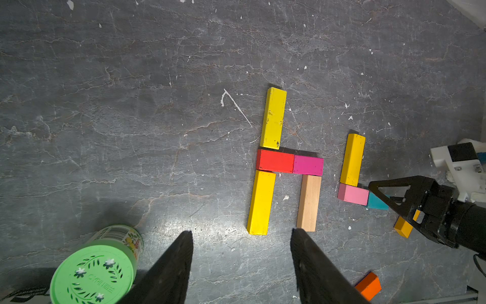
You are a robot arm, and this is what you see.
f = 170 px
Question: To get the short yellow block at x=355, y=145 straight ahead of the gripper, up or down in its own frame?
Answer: down

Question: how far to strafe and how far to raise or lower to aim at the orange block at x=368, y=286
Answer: right by 24.3 cm, down by 28.5 cm

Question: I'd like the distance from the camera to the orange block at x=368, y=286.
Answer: 32.6 cm

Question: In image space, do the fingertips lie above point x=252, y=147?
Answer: no

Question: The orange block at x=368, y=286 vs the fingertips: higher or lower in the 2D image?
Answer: lower

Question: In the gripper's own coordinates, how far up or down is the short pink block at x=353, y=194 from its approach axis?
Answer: down by 12.9 cm

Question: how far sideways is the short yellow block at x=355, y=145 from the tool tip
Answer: right by 21.1 cm

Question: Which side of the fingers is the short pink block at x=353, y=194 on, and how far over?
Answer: right by 20.5 cm

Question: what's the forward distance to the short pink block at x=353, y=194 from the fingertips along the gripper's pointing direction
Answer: 18.0 cm

